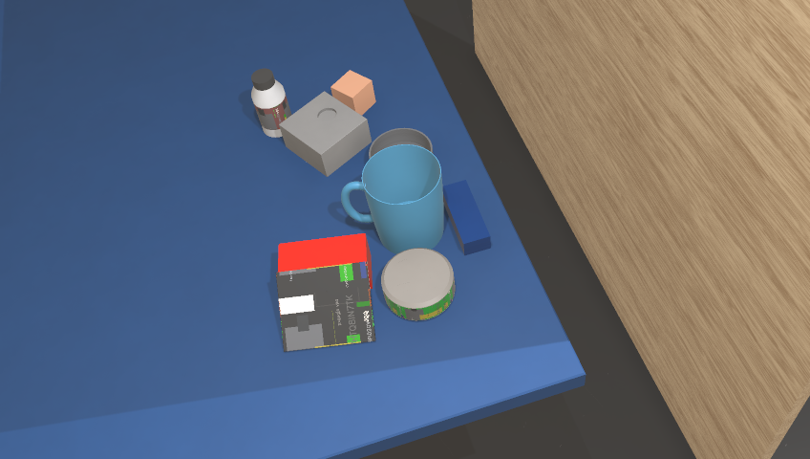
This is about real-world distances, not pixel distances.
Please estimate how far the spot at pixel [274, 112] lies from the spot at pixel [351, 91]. 4.4 inches
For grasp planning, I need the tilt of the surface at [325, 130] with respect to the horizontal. 0 degrees
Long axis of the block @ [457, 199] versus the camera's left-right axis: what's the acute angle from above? 75 degrees
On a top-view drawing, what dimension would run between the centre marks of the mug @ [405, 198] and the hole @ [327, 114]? 8.1 inches
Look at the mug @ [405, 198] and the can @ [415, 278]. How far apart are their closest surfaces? 0.3 inches
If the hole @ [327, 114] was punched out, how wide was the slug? 1.0 inches
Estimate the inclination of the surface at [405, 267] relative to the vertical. 90 degrees
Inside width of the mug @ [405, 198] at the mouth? 3.6 inches
